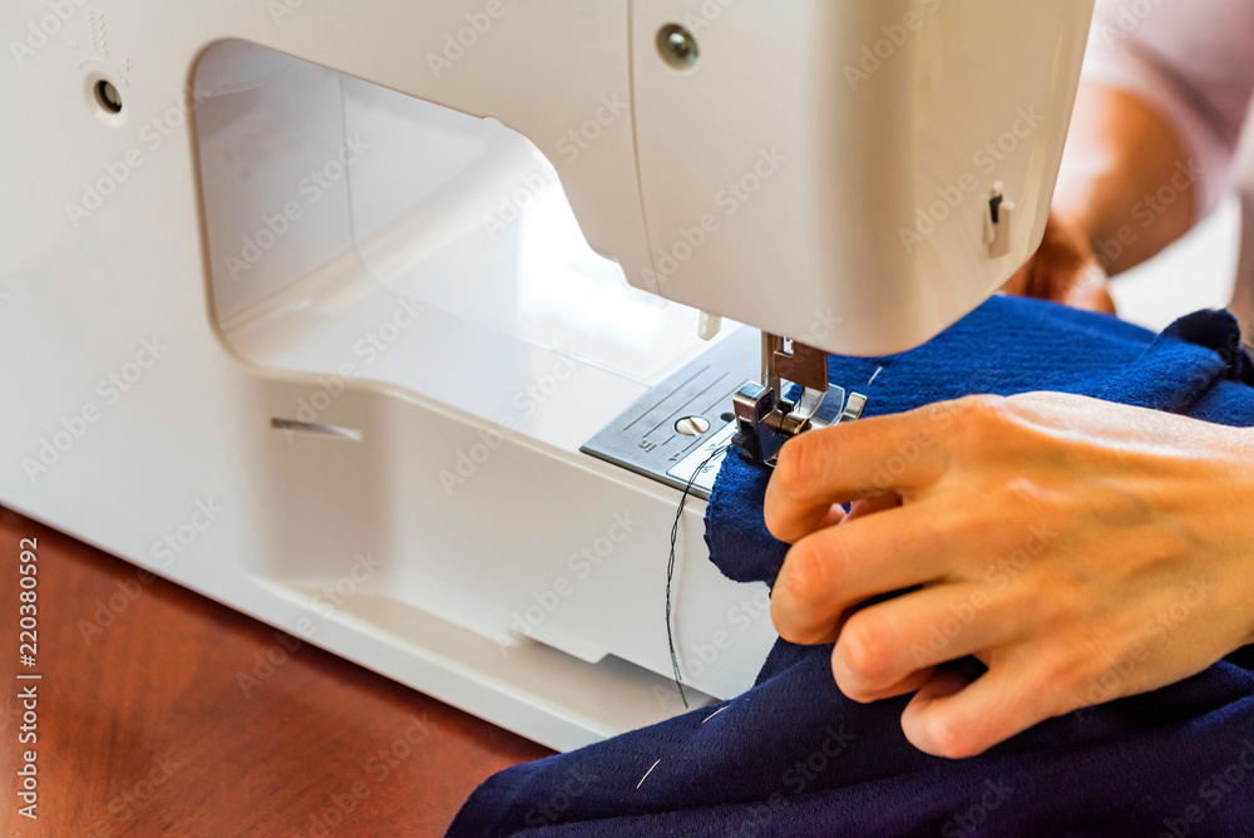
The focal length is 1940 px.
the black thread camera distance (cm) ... 55.0
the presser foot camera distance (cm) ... 52.0
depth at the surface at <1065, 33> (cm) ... 46.1
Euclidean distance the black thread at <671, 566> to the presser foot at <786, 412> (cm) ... 6.1
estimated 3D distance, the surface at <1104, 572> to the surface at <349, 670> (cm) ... 26.7
